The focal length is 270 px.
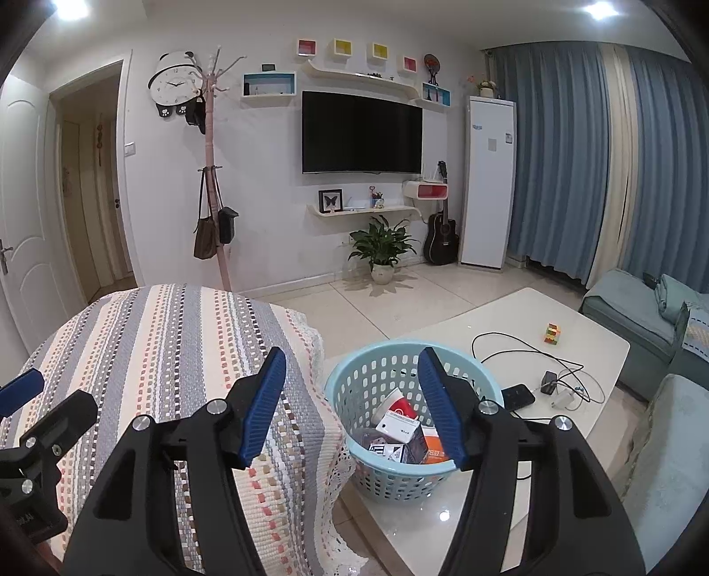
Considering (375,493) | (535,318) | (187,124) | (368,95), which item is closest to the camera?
(375,493)

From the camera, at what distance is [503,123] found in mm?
1921

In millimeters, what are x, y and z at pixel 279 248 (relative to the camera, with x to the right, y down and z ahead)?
(-570, -300, 1999)

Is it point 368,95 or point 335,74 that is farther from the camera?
point 368,95

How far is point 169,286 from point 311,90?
1.845m

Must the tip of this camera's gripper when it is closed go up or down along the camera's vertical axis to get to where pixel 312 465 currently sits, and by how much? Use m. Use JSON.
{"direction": "down", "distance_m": 0.144}

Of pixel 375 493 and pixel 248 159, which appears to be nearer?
pixel 375 493

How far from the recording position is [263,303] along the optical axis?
1.472 feet

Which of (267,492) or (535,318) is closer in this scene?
(267,492)

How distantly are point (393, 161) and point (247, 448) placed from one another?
2329 millimetres

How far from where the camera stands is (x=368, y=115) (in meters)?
1.826

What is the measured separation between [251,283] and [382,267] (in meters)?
1.027

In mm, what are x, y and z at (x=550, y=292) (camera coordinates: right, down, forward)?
(1833, 35, 2095)

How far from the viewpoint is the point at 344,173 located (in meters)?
2.004

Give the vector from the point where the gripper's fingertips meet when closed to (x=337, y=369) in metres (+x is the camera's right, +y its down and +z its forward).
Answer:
(-0.029, 0.093, 0.294)

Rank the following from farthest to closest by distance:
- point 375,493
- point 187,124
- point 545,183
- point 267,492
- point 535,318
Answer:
point 545,183 → point 187,124 → point 535,318 → point 375,493 → point 267,492

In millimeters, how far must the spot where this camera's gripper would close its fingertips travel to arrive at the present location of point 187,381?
264

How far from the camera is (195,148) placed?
1424mm

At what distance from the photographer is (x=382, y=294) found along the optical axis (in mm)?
2090

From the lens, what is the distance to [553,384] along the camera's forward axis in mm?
616

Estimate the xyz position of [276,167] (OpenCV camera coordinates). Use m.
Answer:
(-0.557, -0.858, 1.751)

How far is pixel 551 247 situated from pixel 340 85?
2416 mm

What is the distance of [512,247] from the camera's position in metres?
2.588

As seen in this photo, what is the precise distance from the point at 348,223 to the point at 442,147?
125.4 centimetres

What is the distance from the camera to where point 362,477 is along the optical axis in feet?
1.221

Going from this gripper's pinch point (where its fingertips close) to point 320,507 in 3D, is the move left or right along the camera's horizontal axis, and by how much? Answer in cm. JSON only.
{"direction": "left", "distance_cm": 4.1}

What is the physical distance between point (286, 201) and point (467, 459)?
2.021m
